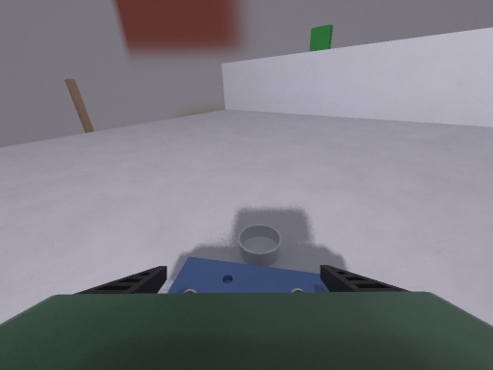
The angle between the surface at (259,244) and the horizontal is 0°.
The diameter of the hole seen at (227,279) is 7 mm.
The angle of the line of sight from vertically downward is 63°.
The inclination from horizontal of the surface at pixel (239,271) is 0°.
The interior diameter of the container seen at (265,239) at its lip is 36 mm.
